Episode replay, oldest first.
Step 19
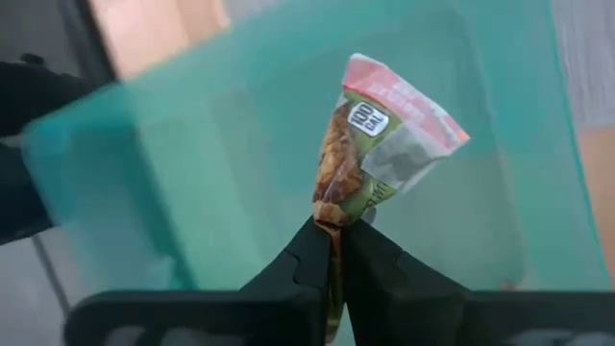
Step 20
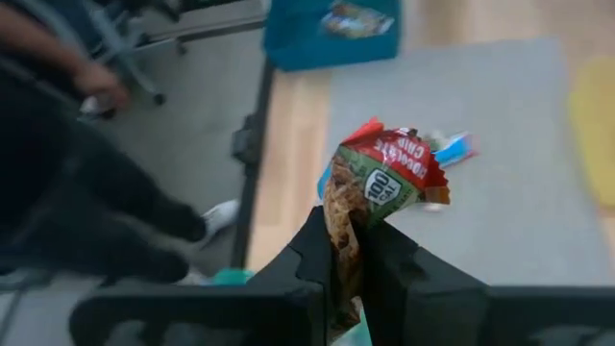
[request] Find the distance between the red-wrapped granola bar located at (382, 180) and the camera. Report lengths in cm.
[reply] 8.1 cm
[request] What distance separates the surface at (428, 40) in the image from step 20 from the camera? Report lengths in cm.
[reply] 56.5 cm
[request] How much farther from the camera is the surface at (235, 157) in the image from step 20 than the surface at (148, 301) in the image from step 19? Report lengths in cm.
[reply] 48.0 cm
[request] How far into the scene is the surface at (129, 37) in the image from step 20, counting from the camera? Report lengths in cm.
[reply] 181.6 cm
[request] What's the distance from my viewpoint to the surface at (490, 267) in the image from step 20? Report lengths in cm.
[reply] 38.7 cm
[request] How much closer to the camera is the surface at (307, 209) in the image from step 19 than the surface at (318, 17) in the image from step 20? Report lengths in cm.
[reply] 45.6 cm
